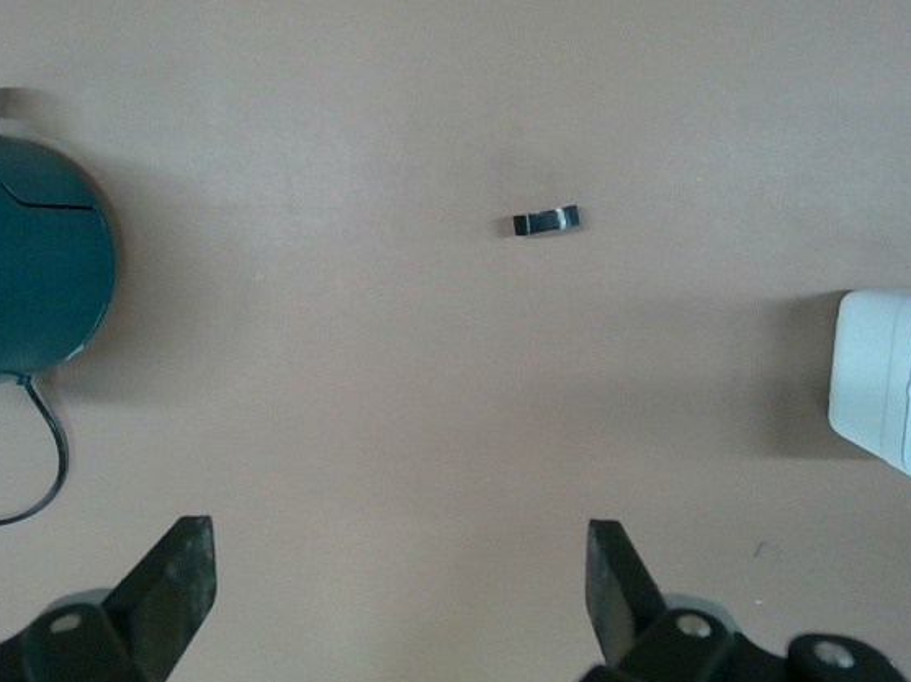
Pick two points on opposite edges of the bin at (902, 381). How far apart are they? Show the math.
Real size ~ 14.6 cm
Edge pixels: (893, 290), (893, 466)
Apparent size = 466 - 290 = 176 px
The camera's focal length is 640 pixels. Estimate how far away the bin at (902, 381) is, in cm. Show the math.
Distance = focal length * real size / apparent size = 640 * 14.6 / 176 = 53.1 cm
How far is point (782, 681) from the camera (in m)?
0.098
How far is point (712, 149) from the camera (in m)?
0.586
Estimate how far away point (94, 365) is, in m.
0.639
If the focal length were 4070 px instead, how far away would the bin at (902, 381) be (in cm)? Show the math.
Distance = focal length * real size / apparent size = 4070 * 14.6 / 176 = 337.6 cm
